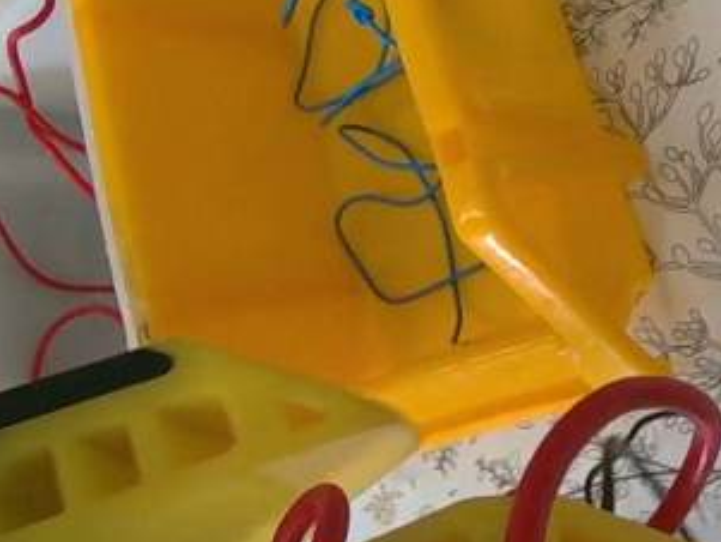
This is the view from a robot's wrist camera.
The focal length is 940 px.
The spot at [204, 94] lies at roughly 28.7 cm from the camera.
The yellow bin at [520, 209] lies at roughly 18.3 cm from the camera.
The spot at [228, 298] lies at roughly 27.1 cm from the camera.
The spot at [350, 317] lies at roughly 29.8 cm from the camera.
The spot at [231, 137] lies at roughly 28.8 cm from the camera.
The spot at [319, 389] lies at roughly 14.7 cm from the camera.
